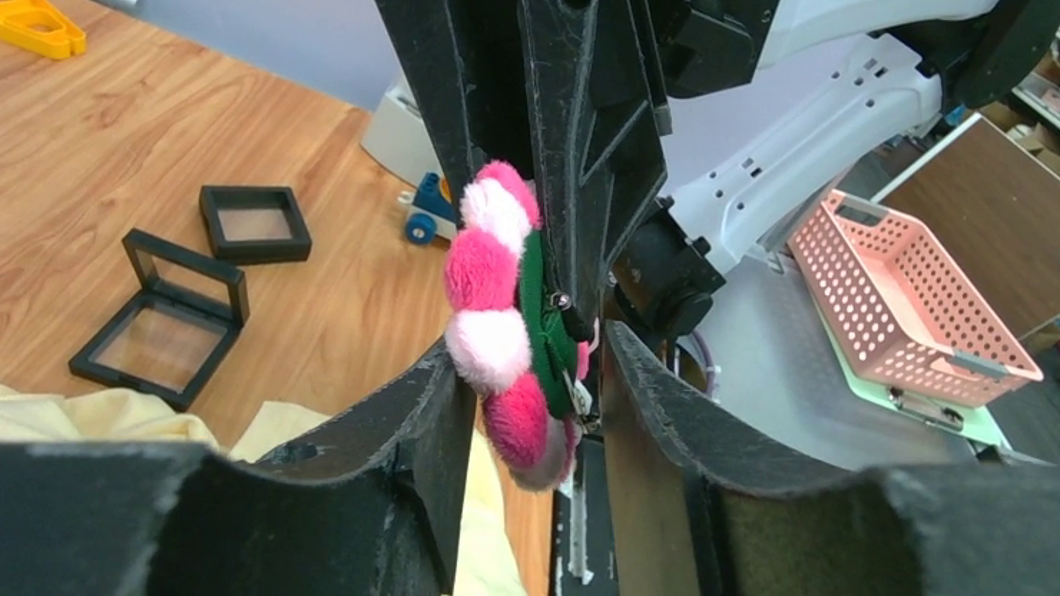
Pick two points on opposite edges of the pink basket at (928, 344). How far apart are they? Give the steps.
True size ≈ 29.4 cm
Opposite edges: (818, 208), (974, 405)
Apparent size = sqrt((974 - 818)^2 + (405 - 208)^2) = 251 px
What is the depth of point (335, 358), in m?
0.441
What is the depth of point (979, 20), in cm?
37.7
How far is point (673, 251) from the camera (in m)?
0.457
